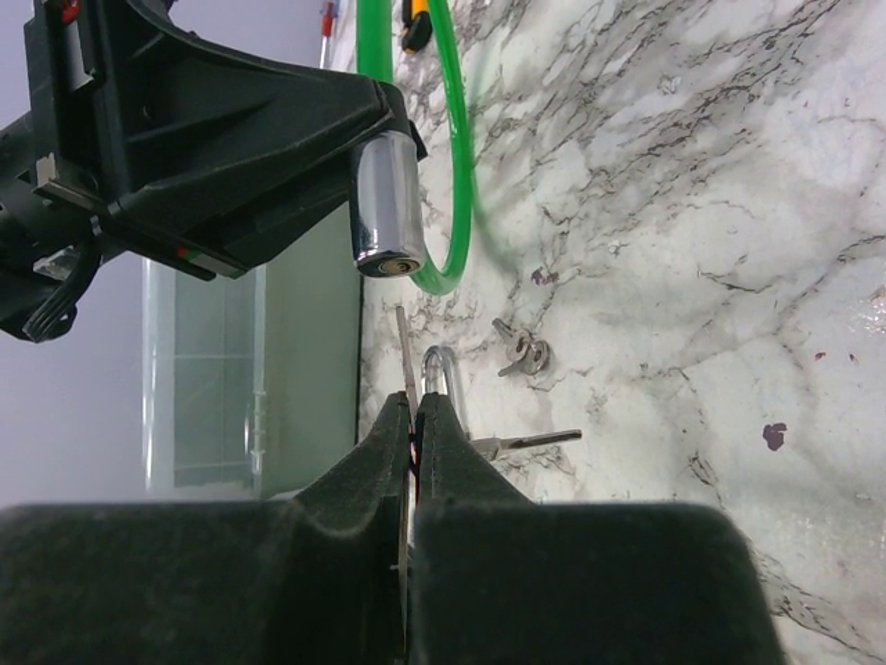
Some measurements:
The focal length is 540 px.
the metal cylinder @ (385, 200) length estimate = 1.7 inches
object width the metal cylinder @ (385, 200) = 0.8 inches
